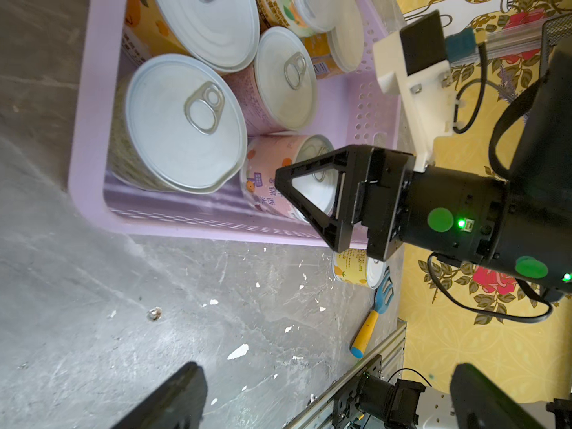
In the eye-in-hand camera, the up/down gap between the gripper's aim and the pink can @ <274, 87> is 3.4 inches up.
For alignment with the yellow can @ <360, 270>, the direction of travel is right.
The yellow handle @ <360, 342> sits 17.5 inches from the gripper's fingertips.
Projected onto the approach axis, the distance from the fingertips to the pink can @ <274, 87> comes to 7.0 inches.
To line the gripper up with the pink can @ <274, 87>, it needs to move 1.6 inches to the left.
